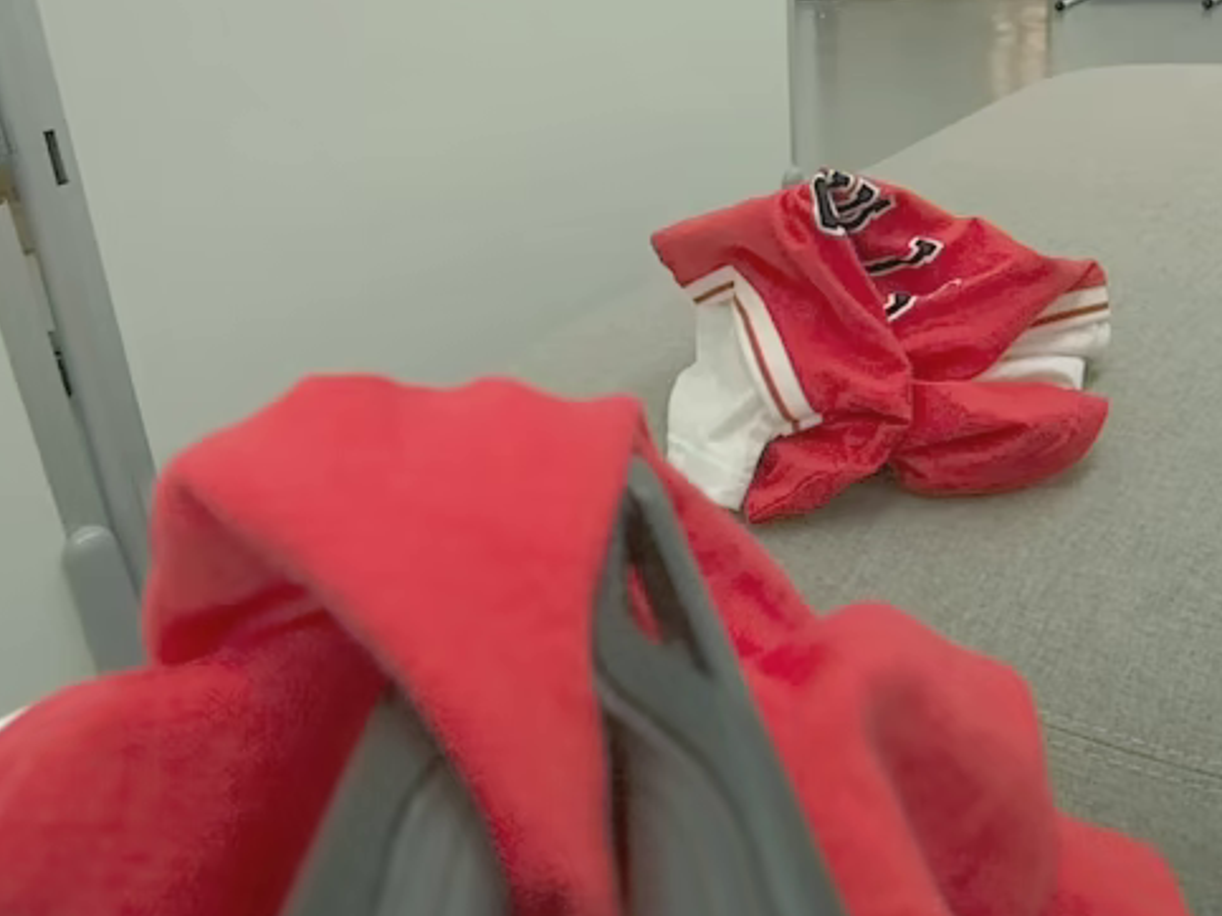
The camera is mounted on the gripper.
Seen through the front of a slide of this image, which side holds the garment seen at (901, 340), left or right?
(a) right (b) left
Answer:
(a) right
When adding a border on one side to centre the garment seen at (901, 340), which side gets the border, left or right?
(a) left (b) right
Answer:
(b) right
